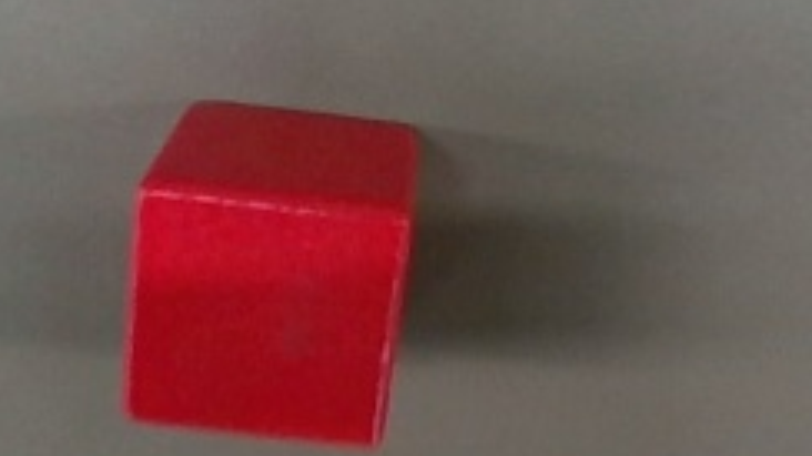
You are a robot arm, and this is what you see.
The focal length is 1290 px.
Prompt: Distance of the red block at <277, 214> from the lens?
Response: Estimated at 23.1 centimeters.

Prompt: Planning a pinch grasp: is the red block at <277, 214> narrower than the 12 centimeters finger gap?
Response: Yes.

